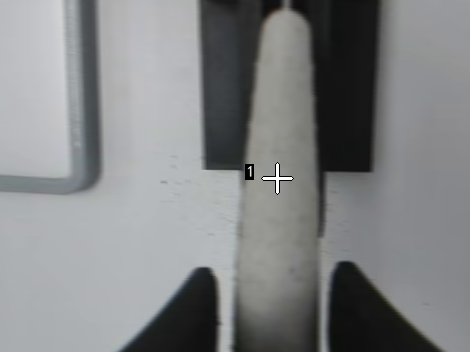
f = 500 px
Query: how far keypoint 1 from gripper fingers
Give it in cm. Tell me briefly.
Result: Looks like 3.8 centimetres.
